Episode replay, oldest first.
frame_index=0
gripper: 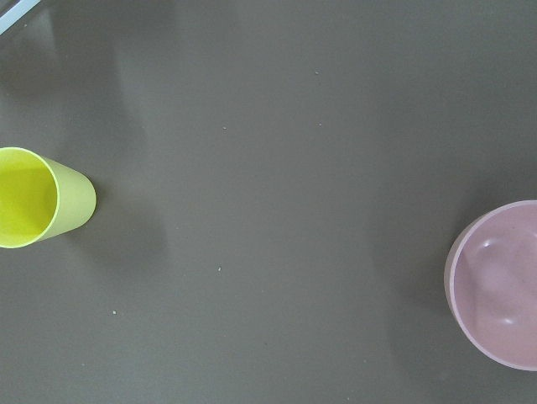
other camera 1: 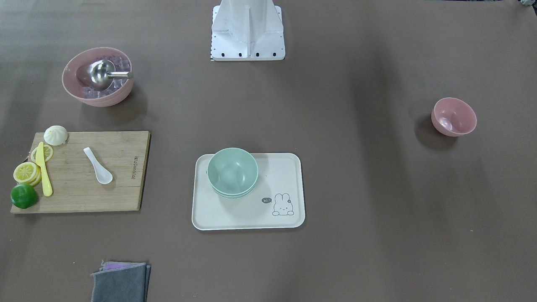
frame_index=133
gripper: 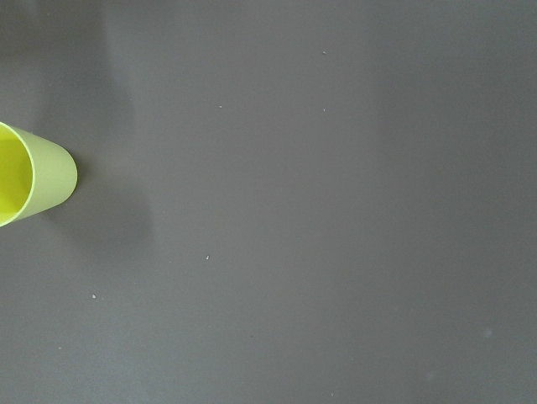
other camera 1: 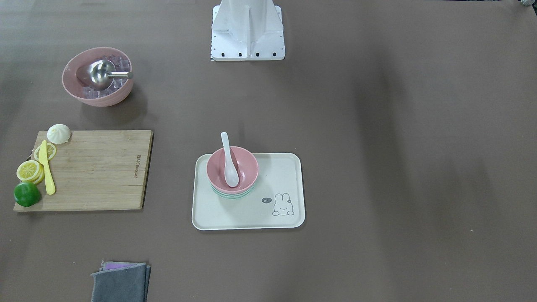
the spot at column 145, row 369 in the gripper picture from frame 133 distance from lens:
35 centimeters
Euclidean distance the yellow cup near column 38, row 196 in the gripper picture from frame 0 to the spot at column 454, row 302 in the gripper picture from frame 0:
36 centimeters
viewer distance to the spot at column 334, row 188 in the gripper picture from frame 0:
36 centimeters
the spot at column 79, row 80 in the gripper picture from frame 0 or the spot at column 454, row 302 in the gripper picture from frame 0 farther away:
the spot at column 79, row 80 in the gripper picture from frame 0
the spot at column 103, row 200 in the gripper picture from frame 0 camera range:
36 centimeters
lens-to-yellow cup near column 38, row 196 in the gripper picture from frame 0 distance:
35 centimeters
